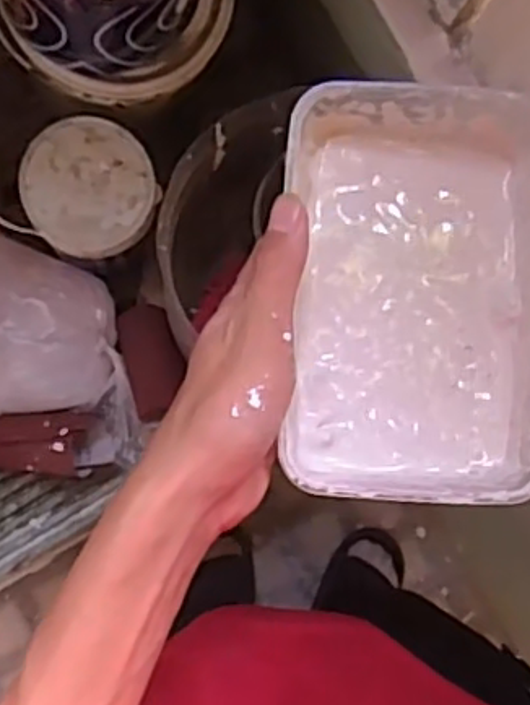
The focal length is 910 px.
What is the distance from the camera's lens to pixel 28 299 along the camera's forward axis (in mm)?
804

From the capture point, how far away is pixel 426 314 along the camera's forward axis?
0.41 metres

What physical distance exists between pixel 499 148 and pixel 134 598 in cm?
25.0

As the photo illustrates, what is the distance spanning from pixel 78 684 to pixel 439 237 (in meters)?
0.25

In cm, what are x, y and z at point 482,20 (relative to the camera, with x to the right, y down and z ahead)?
(15.2, -22.9, 65.6)

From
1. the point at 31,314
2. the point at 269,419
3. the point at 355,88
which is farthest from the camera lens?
the point at 31,314

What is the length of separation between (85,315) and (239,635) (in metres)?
0.42

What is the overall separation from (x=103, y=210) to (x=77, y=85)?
9.7cm

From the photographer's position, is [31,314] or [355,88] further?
[31,314]

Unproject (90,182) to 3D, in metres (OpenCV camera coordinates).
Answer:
(-0.143, -0.137, 0.768)

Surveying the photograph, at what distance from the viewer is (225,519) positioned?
0.37 m

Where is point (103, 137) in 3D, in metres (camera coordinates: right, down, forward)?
(-0.132, -0.174, 0.771)

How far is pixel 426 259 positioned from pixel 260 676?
21.7cm

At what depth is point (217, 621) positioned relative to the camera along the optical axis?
19.08 inches

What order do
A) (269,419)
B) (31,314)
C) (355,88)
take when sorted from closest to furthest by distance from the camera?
(269,419)
(355,88)
(31,314)

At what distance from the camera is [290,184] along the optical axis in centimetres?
38.2

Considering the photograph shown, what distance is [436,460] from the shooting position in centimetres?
40.0

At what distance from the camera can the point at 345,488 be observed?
1.227 ft

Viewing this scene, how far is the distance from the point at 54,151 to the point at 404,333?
454 mm

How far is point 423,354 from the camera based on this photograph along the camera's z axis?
0.41 metres

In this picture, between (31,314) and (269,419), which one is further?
(31,314)

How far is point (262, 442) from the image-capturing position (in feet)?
1.14
